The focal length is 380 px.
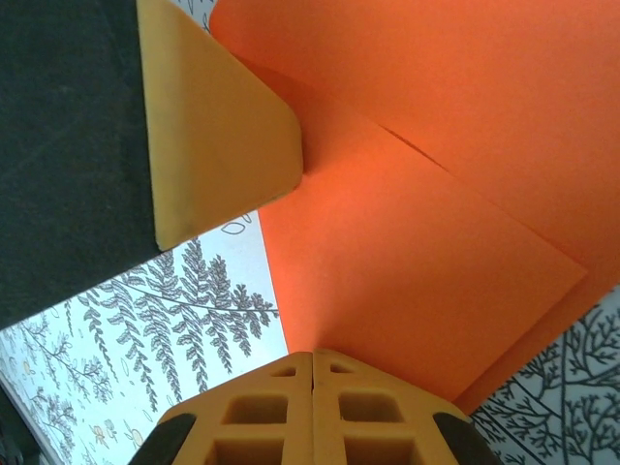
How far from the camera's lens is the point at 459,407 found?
74 mm

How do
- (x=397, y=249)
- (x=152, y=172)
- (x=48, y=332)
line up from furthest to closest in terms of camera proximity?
(x=48, y=332)
(x=397, y=249)
(x=152, y=172)

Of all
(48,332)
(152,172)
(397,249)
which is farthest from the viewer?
(48,332)

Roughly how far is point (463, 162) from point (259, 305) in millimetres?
65

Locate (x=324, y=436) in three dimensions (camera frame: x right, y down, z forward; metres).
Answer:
(0.002, 0.031, 0.058)

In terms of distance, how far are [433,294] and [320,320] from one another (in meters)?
0.029

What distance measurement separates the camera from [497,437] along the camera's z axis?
72 mm

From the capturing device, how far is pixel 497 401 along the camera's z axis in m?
0.071

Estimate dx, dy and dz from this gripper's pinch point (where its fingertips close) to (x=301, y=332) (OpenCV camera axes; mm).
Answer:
(-3, -9, 2)

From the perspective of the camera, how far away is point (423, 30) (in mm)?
65

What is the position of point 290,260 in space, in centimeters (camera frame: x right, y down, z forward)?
(-0.5, 0.7, 9.3)

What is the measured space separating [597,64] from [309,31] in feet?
0.166

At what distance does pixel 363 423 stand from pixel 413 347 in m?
0.021

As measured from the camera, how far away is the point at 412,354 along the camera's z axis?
7.8 cm

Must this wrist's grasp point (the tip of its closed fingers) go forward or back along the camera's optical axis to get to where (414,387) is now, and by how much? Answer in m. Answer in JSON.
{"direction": "back", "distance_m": 0.021}

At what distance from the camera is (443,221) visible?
2.73 inches

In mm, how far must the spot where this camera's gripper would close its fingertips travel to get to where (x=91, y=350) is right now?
138

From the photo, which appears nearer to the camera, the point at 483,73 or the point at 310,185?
the point at 483,73

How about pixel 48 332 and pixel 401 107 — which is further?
pixel 48 332

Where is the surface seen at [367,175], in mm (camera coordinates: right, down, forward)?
(11, -11, 76)

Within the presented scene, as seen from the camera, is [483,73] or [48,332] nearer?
[483,73]

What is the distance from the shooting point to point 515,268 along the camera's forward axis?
0.209 ft

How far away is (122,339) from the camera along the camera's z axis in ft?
0.520

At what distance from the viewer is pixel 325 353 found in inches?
3.46

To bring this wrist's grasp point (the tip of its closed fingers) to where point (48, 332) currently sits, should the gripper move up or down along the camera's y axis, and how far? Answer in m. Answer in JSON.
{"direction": "down", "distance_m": 0.023}

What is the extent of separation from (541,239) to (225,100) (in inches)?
2.18
